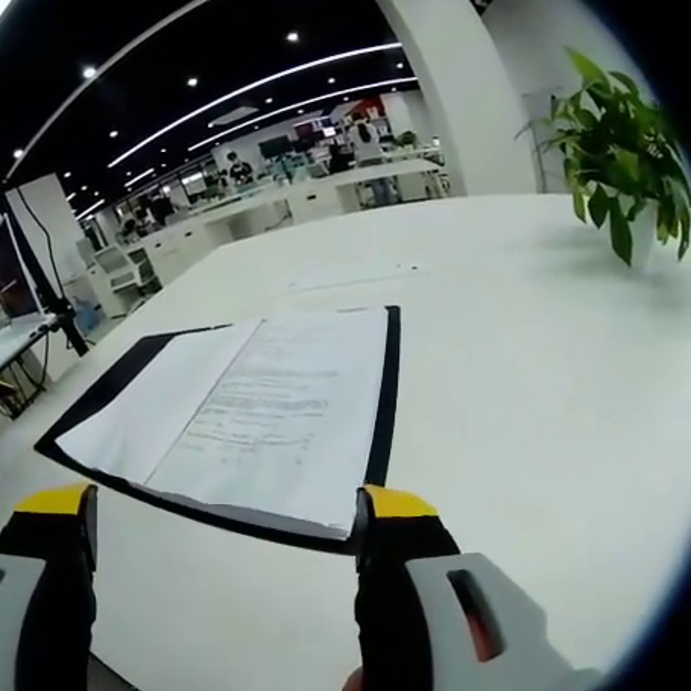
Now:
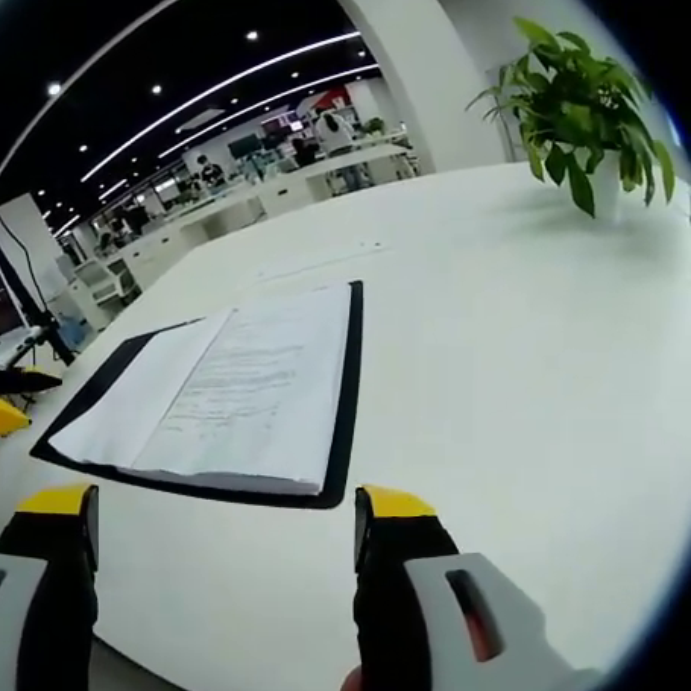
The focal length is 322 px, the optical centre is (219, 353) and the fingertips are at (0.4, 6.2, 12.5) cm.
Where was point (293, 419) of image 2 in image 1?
[326, 456]
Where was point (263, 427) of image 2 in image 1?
[293, 461]
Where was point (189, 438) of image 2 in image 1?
[210, 460]
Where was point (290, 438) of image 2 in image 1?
[322, 477]
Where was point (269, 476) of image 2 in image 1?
[298, 518]
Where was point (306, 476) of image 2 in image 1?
[335, 521]
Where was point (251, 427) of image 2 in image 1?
[279, 459]
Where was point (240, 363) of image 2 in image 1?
[268, 383]
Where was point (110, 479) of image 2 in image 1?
[119, 491]
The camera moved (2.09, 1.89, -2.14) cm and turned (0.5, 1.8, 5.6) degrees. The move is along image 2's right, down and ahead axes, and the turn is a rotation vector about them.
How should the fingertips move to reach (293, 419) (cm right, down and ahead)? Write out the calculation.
Match in image 1: (326, 456)
Lens distortion: too large to triangulate
Depth ≈ 24.2 cm
Right of the camera ≈ 5.8 cm
Down from the camera ≈ 5.1 cm
From the fingertips = (right, down, depth) - fingertips = (5.8, 5.1, 24.2) - (0.4, 6.2, 12.5) = (5.4, -1.1, 11.7) cm
Between the fingers? no
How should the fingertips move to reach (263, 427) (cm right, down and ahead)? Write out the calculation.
Match in image 1: (293, 461)
Lens distortion: too large to triangulate
Depth ≈ 25.1 cm
Right of the camera = (x - centre x) × depth / focal length = (263 - 219) × 25.1 / 322 = 3.4 cm
Down from the camera = (y - centre y) × depth / focal length = (427 - 353) × 25.1 / 322 = 5.8 cm
From the fingertips = (right, down, depth) - fingertips = (3.4, 5.8, 25.1) - (0.4, 6.2, 12.5) = (3.0, -0.4, 12.6) cm
Between the fingers? no
